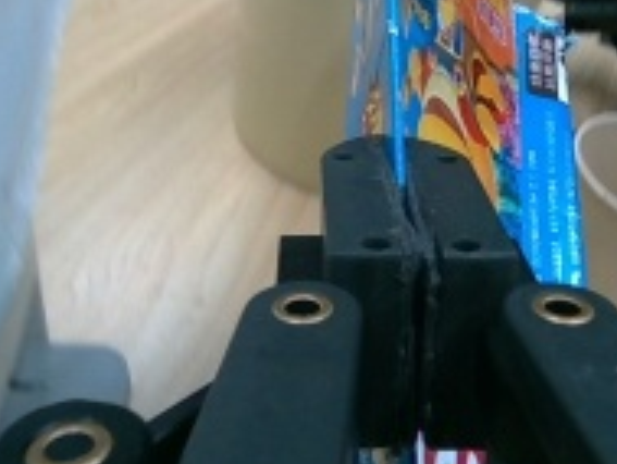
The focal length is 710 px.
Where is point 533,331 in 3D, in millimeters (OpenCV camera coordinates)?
(24, 10, 73)

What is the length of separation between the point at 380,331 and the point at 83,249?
0.869 ft

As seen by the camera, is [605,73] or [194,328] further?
[605,73]

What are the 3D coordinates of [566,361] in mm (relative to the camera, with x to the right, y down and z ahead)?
(25, 13, 68)

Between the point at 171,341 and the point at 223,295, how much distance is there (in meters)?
0.033

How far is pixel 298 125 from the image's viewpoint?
13.59 inches

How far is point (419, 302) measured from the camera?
0.089 m

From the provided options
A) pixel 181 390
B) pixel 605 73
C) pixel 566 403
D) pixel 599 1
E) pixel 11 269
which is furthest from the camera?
pixel 605 73

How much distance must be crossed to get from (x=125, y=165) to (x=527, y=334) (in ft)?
1.051

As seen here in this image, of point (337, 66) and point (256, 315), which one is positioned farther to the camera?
point (337, 66)

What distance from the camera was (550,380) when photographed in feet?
0.217

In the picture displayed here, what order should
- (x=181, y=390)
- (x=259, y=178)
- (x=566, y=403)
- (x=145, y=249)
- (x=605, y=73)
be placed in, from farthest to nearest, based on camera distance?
(x=605, y=73) > (x=259, y=178) > (x=145, y=249) > (x=181, y=390) > (x=566, y=403)

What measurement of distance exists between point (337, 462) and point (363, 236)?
37mm

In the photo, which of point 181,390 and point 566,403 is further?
point 181,390

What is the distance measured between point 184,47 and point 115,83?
57 mm

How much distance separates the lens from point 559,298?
79 mm

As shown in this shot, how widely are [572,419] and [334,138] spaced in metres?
0.290

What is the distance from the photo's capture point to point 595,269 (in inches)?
11.87

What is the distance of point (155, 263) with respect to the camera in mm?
328

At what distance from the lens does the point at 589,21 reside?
0.447 m

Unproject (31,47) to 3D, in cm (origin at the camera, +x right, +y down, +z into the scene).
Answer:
(-5.5, -3.7, 14.2)

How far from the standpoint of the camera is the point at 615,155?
1.073 ft

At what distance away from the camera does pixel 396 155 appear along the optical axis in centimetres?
11.7
